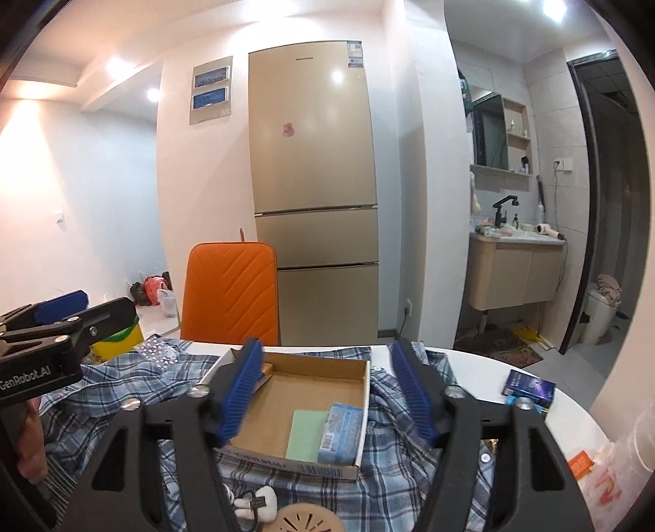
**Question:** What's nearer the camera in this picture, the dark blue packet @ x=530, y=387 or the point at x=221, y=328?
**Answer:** dark blue packet @ x=530, y=387

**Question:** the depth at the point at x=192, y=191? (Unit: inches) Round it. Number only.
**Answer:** 57

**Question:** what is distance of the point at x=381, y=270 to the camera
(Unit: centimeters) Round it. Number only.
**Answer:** 163

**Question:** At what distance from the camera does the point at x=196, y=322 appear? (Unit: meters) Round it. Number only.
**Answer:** 0.72

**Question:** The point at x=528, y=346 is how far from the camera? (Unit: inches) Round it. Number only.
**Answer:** 54

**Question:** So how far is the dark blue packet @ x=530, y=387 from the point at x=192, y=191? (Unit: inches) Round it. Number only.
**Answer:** 73

